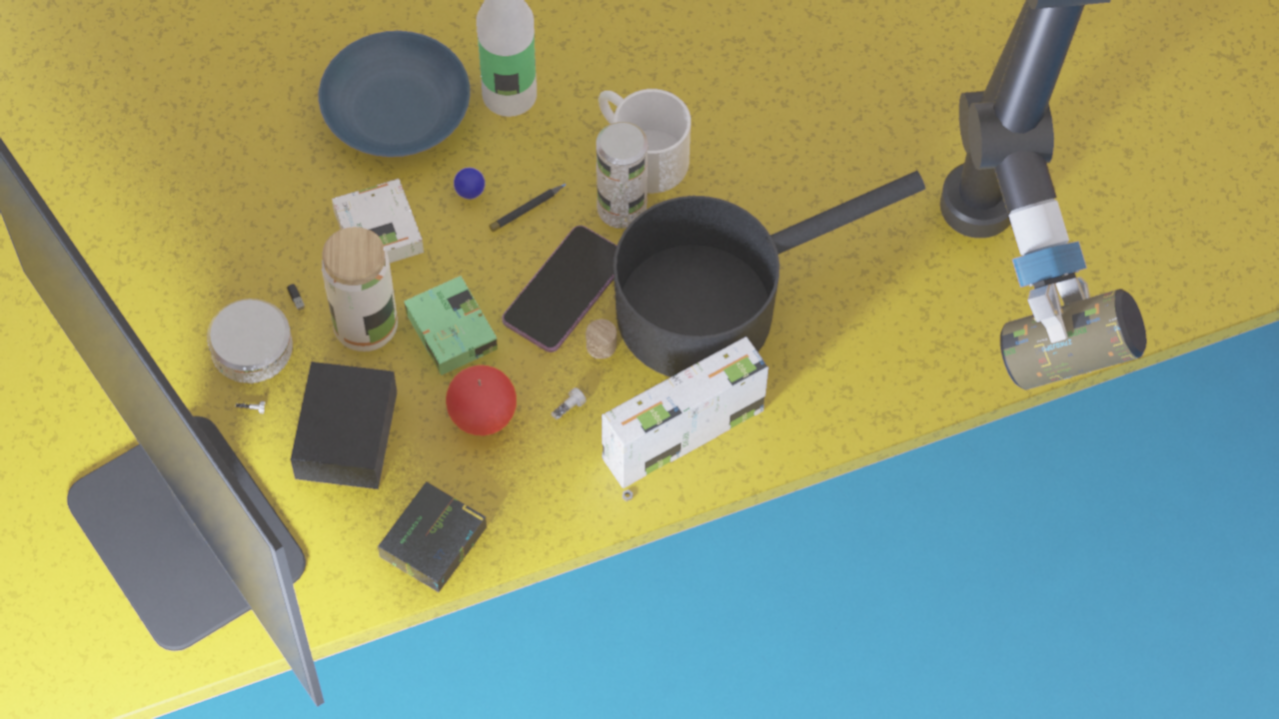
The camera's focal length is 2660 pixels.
Q: Depth-wise, which is further back, the monitor at 131,488 or the spot at pixel 753,516?
A: spot at pixel 753,516
Q: Give me the depth of the spot at pixel 924,301. In feet, please. Just the number.
A: 9.2
Q: How far into the scene is the spot at pixel 652,411, counting from the camera (feet)? Just the number.
A: 8.6
Q: Work out how far the can at 622,173 is from the camera's viewpoint. In feet, please. Just the number.
A: 9.0
Q: How far is it from the monitor at 131,488 over to the box at 432,536 (feet)? Just the number.
A: 1.0
